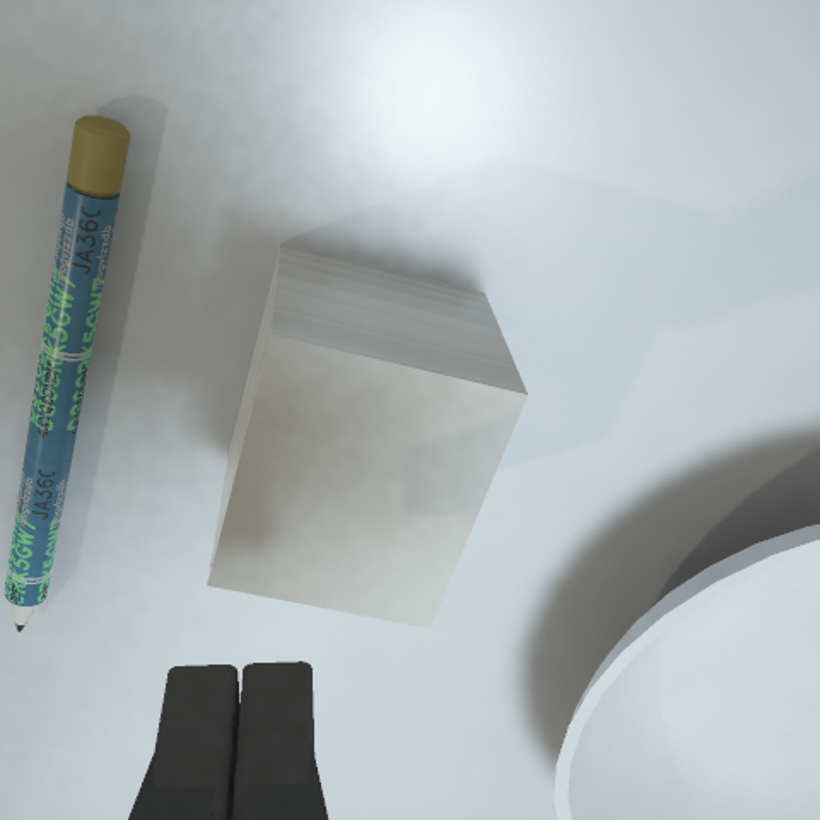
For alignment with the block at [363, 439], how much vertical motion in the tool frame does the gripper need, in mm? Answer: up: 22
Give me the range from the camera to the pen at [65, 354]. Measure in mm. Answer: 170
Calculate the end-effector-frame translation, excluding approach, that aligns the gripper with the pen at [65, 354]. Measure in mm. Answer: left: 35 / up: 23
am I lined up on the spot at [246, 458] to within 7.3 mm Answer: no
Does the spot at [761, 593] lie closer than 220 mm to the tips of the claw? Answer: yes
